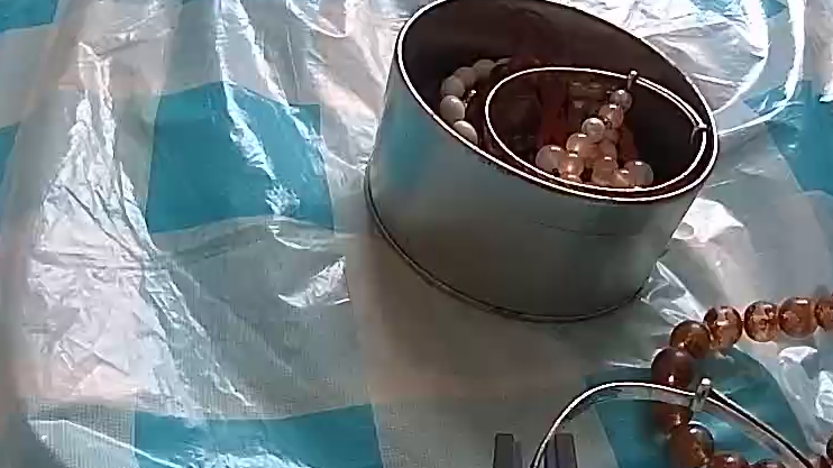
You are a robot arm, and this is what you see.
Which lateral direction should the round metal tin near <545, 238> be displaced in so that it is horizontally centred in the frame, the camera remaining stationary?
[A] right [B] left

[B]

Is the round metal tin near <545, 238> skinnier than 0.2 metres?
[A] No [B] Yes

[B]

